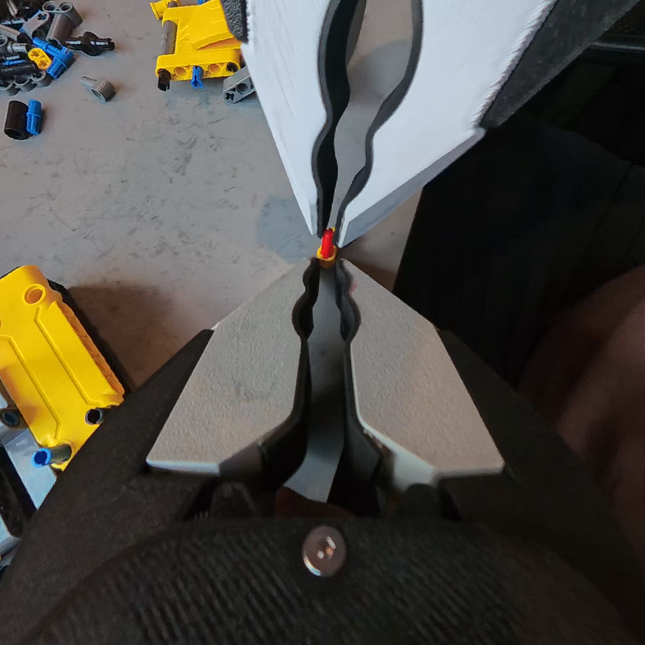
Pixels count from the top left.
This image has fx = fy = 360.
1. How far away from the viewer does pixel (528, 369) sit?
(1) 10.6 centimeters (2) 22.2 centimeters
(2) 22.2 centimeters
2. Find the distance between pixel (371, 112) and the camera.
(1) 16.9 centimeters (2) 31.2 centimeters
(1) 16.9 centimeters
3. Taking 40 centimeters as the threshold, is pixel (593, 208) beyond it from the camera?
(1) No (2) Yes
(1) No
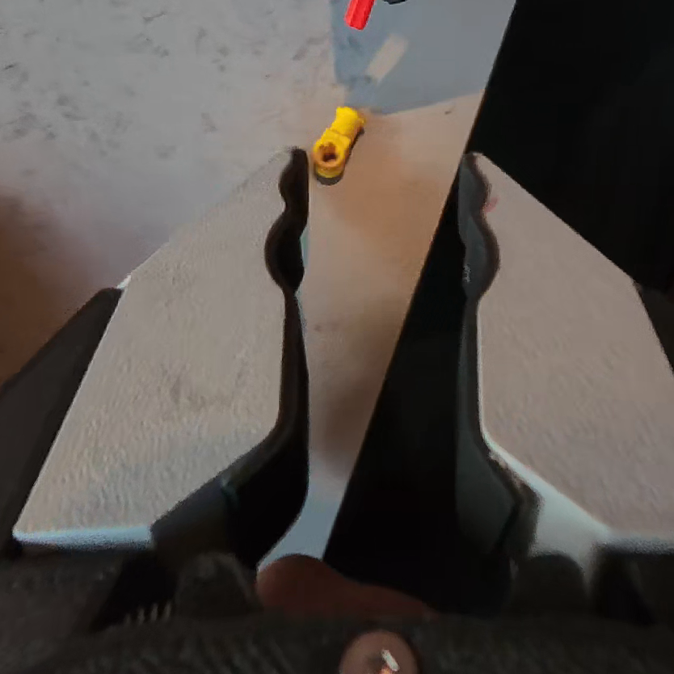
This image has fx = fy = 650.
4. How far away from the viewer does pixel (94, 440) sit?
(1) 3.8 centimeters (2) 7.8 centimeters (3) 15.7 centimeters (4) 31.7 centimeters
(2) 7.8 centimeters
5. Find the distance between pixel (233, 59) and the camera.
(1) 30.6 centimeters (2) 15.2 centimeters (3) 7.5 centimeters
(2) 15.2 centimeters
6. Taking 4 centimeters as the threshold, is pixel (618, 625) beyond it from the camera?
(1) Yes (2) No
(1) Yes
